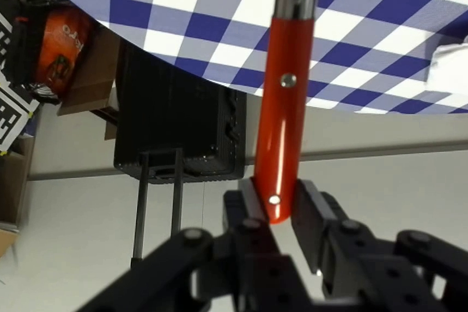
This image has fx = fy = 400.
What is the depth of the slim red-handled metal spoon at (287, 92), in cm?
14.9
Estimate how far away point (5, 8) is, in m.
1.407
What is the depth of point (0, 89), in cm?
167.9
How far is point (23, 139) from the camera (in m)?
1.989
